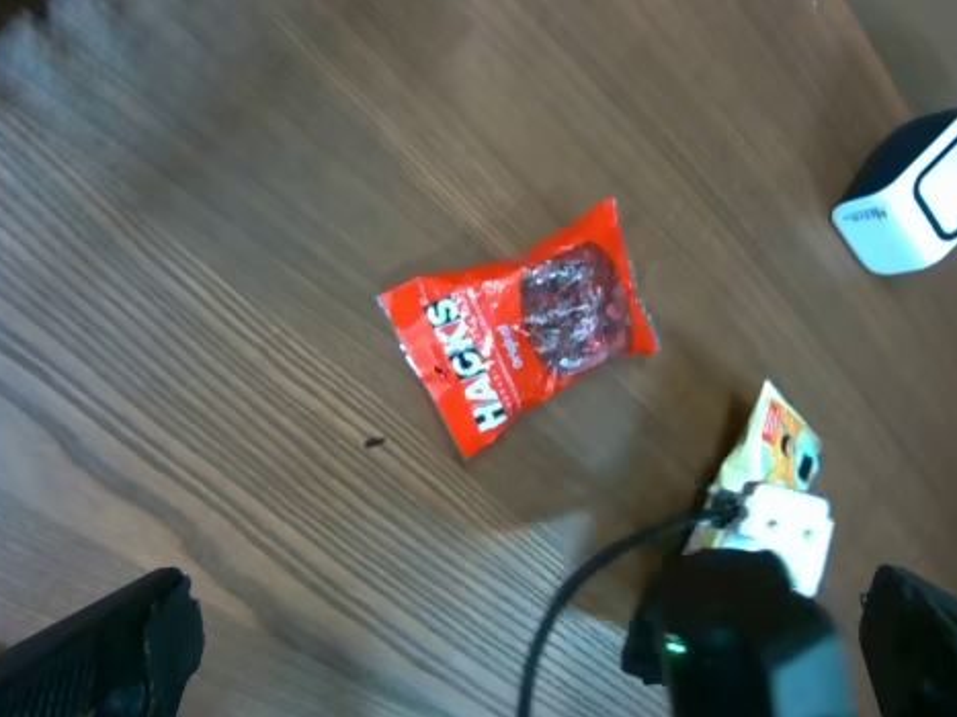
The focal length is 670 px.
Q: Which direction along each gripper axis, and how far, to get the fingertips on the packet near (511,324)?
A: left by 14 mm, down by 84 mm, forward by 309 mm
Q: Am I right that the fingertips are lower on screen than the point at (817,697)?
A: no
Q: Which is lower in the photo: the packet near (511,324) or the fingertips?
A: the fingertips
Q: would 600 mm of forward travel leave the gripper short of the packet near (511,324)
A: no
